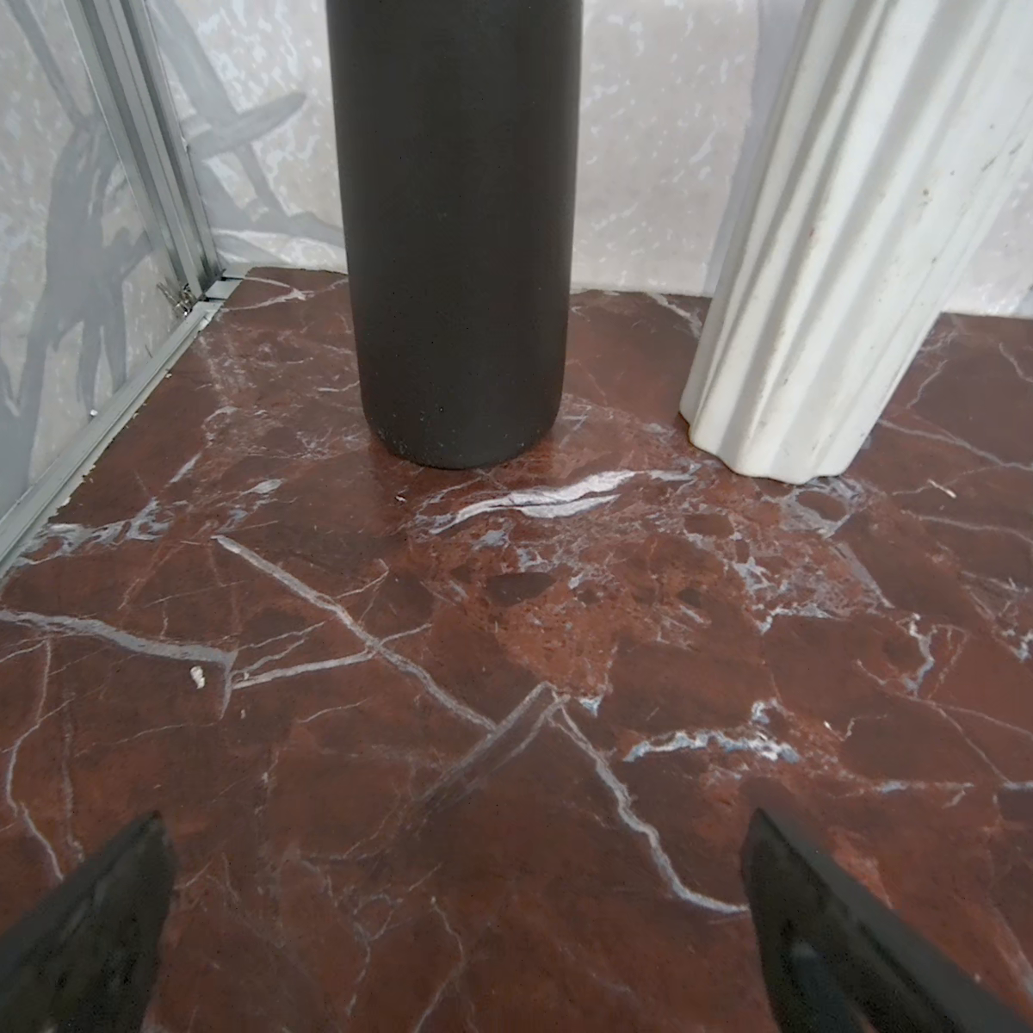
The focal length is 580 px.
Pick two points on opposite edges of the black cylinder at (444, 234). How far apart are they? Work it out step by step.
Actual size ≈ 8.7 cm
Endpoints: (345, 234), (572, 234)
Size in the image = 572 - 345 = 227 px
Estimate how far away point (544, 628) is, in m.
0.219
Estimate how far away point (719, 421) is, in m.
0.268
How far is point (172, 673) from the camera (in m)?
0.208
